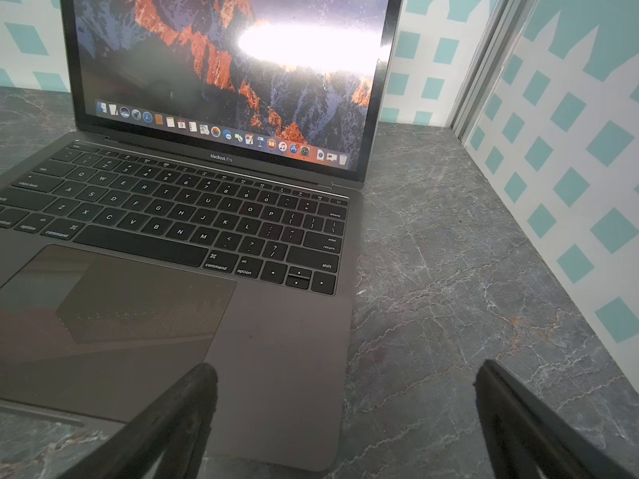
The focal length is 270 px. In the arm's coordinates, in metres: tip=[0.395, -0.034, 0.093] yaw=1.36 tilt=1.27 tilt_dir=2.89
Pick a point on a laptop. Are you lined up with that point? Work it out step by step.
Laptop: at (163, 243)
Spot straight below the gripper: (325, 437)
Gap right in the image ≈ -0.136 m
Gap up in the image ≈ 0.112 m
Image right, in the arm's axes = (cos(yaw), sin(yaw)) = (cos(1.36), sin(1.36)) = (0.209, 0.978)
Image up, in the arm's axes = (-sin(yaw), cos(yaw)) = (-0.978, 0.209)
Move = gap right × image right + gap up × image up = -0.136 × (0.209, 0.978) + 0.112 × (-0.978, 0.209) = (-0.138, -0.110) m
Goal = tip + move = (0.395, -0.034) + (-0.138, -0.110) = (0.257, -0.144) m
Length of the move = √((-0.138)² + (-0.110)²) = 0.176 m
Lined up (within 0.02 m)? 0.176 ≥ 0.02, so no
